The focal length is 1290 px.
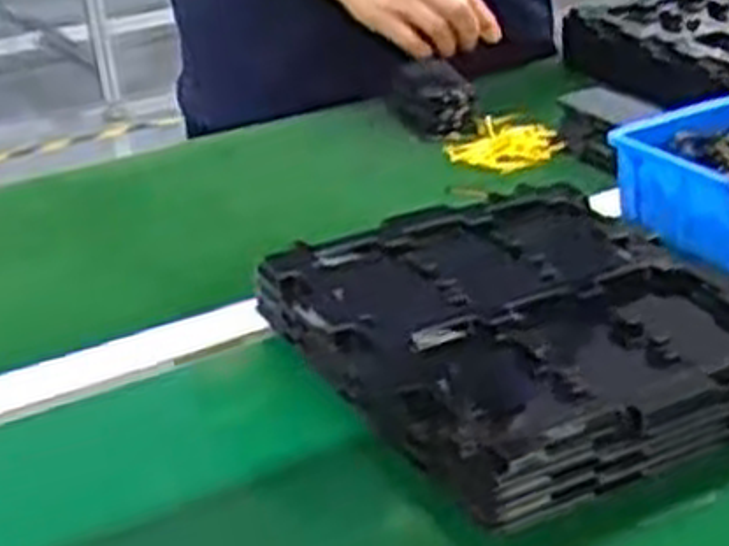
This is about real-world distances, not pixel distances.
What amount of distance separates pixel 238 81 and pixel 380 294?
501 mm

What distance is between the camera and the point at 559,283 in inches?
28.71

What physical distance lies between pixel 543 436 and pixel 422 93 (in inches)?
19.69

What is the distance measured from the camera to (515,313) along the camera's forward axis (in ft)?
2.317

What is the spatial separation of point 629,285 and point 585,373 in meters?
0.086

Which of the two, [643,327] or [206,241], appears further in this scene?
[206,241]

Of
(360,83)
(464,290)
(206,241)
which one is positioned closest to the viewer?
(464,290)

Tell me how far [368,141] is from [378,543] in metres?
0.516

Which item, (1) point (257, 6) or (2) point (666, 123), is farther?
(1) point (257, 6)

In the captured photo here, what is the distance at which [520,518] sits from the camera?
1.894 ft

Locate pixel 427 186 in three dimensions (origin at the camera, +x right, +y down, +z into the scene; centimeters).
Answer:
(4.7, -6.3, 95.1)

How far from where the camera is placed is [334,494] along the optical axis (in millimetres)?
603

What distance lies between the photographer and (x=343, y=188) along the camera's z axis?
983 millimetres

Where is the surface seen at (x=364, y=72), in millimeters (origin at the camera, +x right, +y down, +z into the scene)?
(1, -167, 1099)

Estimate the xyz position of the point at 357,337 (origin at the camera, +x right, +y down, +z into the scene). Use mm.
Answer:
(-4, 35, 692)

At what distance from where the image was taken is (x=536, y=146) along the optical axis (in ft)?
3.252

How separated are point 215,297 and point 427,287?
0.590 feet

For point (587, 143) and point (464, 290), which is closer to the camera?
point (464, 290)

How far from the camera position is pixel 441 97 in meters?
1.033

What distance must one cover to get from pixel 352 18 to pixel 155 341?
424 mm

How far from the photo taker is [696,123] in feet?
2.862

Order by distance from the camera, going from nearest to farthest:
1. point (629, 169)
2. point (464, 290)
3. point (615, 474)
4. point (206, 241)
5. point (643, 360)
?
1. point (615, 474)
2. point (643, 360)
3. point (464, 290)
4. point (629, 169)
5. point (206, 241)

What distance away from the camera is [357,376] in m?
0.684
